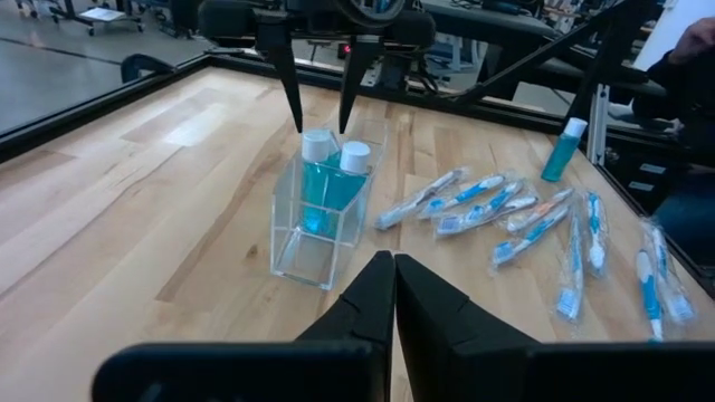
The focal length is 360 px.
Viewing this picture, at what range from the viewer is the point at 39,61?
7.827 feet

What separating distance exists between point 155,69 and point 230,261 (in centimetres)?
41.7

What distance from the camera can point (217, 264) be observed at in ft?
0.907

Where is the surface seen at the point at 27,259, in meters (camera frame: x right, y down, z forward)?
(-0.233, 0.038, 0.250)

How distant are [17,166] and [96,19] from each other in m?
3.726

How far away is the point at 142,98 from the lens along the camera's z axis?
19.07 inches

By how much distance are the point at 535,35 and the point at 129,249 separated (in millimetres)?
978

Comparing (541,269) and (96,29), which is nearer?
(541,269)

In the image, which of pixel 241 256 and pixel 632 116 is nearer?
pixel 241 256

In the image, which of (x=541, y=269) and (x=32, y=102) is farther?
(x=32, y=102)

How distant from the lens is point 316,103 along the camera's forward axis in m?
0.580

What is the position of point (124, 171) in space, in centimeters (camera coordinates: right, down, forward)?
(-23.0, -3.3, 34.9)

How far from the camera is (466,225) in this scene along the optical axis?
36.0 cm

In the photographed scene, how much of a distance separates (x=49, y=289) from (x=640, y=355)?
1.012ft

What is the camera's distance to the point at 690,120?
68.3 centimetres

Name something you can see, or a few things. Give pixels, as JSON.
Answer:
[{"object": "clear plastic box", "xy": [322, 212]}]

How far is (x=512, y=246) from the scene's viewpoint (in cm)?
34.6

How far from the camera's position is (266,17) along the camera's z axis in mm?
268
